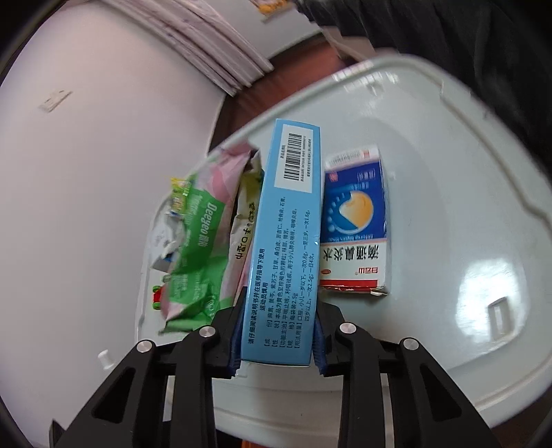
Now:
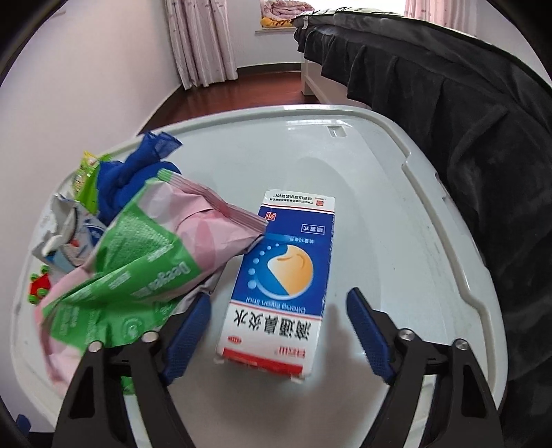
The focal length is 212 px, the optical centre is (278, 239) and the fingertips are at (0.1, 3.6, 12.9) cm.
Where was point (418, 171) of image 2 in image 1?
[455, 97]
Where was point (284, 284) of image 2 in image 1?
[353, 221]
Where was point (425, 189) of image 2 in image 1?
[465, 112]
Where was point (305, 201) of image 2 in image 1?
[355, 156]
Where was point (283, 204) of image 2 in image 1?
[340, 164]
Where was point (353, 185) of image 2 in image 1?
[403, 130]
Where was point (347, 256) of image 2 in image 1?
[409, 191]
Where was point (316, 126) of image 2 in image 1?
[357, 88]
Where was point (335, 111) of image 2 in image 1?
[367, 69]
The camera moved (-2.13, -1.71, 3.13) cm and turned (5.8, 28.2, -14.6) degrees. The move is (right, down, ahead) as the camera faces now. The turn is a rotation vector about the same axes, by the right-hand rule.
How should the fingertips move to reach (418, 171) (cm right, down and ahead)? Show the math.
Match in image 1: (455, 97)
Lens distortion: too large to triangulate
Depth: about 18.7 cm
Right of the camera: about 15.3 cm
Down from the camera: about -7.4 cm
Offset = (right, down, depth) - fingertips = (15.3, -7.4, 18.7) - (0.1, 3.6, 12.9) = (15.2, -11.0, 5.8) cm
Between the fingers? no
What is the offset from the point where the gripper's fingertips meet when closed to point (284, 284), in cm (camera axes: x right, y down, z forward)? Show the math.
Match in image 1: (353, 221)
Lens distortion: too large to triangulate
Depth: about 11.1 cm
Right of the camera = (x - centre x) * depth / focal length = (284 - 278) * 11.1 / 212 = 0.3 cm
Down from the camera = (y - centre y) * depth / focal length = (284 - 239) * 11.1 / 212 = 2.4 cm
Offset = (right, down, depth) - fingertips = (0.3, 2.4, 11.1) - (0.1, 3.6, 12.9) = (0.2, -1.2, -1.8) cm
Between the fingers? maybe
